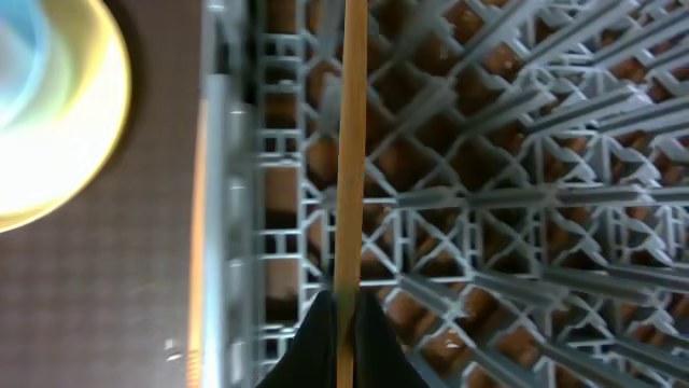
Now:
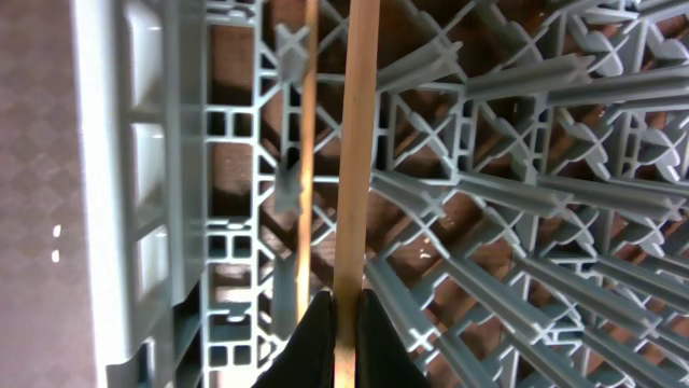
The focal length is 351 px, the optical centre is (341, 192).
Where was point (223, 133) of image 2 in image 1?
[275, 251]
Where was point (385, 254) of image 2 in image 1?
[417, 347]
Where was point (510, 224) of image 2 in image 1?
[524, 312]
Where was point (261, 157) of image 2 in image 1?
[306, 269]
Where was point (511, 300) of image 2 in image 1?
[535, 385]
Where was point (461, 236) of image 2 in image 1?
[482, 326]
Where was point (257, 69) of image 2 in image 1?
[301, 199]
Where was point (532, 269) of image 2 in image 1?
[553, 355]
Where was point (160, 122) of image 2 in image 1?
[239, 253]
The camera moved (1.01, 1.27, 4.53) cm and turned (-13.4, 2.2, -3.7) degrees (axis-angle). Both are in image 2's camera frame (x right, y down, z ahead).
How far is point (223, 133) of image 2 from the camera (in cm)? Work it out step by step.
Same point in image 1: (275, 251)
Lens distortion: small
Without the rotation = (275, 251) rotated by (13.4, -2.2, 3.7) degrees = (261, 164)
Shift in x = 261 − 223 = 38 px
Pixels from centre = 261 − 341 = -80 px
Depth = (focal length × move right − pixels from centre × move ahead) / shift = (351 × 1.01 − (-80) × 4.53) / 38 = (354.51 − (-362.4)) / 38 = 716.91 / 38 = 18.9 cm
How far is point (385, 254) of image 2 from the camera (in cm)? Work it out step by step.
Same point in image 1: (417, 347)
Lens distortion: small
Without the rotation = (417, 347) rotated by (13.4, -2.2, 3.7) degrees = (391, 260)
Shift in x = 391 − 385 = 6 px, too small to triangulate
Estimated depth ≈ 21.3 cm
